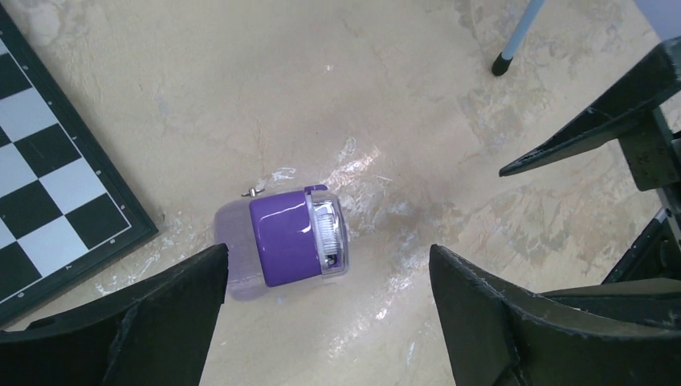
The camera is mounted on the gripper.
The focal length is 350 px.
**Question:** To drag the checkerboard near <67, 219> toward the middle of the image, which side of it do you hold, right or left?
**Answer:** right

**Question:** A card covers exactly one half of the image, right or left. Which half must it be if the part of the checkerboard near <67, 219> is hidden?
**Answer:** left

